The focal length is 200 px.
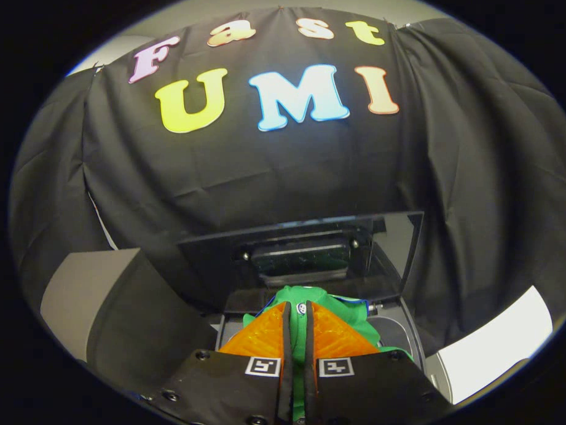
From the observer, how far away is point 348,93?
64.9 cm

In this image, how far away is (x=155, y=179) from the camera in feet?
2.406

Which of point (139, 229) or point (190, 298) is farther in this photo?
point (190, 298)

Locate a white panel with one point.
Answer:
[495, 345]

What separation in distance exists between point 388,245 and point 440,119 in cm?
75.8

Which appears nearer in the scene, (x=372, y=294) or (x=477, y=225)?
(x=372, y=294)

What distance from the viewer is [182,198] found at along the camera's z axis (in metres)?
0.780

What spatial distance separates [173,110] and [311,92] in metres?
0.564

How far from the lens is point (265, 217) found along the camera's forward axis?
82.9cm

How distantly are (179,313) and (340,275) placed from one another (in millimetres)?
310

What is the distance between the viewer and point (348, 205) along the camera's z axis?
82.8 cm

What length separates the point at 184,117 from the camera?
663 mm

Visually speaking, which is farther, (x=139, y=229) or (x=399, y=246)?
(x=139, y=229)

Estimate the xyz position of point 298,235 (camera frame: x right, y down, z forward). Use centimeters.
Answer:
(2.0, 3.4, 25.8)

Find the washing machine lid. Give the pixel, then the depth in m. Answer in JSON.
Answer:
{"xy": [305, 253], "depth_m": 0.257}

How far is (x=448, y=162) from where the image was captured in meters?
0.573

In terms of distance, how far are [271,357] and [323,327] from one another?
39mm

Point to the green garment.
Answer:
[352, 314]

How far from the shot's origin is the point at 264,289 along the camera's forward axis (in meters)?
0.300

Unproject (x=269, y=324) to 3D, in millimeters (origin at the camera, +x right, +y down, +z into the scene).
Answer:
(-10, 73, 99)
